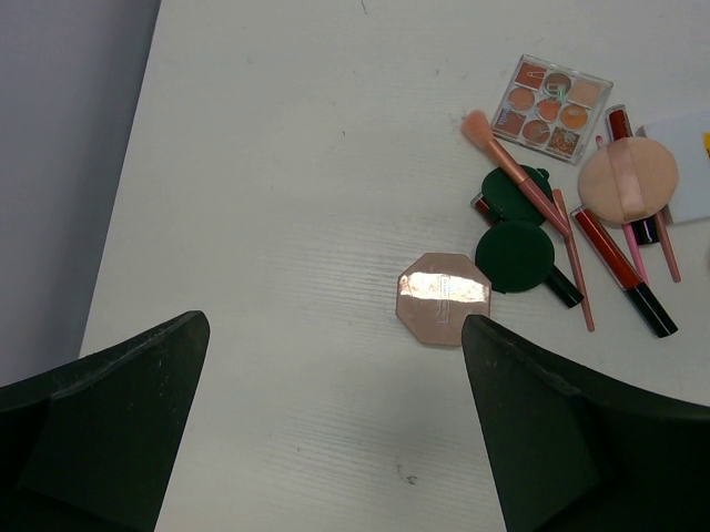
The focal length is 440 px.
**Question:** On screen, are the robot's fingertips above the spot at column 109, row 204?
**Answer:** nope

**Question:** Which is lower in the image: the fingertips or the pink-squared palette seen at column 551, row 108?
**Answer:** the fingertips

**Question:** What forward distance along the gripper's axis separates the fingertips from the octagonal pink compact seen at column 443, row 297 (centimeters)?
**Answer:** 9.2 centimeters

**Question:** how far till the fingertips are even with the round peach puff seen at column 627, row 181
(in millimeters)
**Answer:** 153 millimeters

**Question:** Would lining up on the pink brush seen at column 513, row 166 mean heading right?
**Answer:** yep

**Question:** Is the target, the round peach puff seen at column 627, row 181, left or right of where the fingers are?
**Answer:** right

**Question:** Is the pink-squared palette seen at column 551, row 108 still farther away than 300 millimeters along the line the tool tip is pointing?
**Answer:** nope

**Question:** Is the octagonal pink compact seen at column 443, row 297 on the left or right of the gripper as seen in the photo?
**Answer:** right

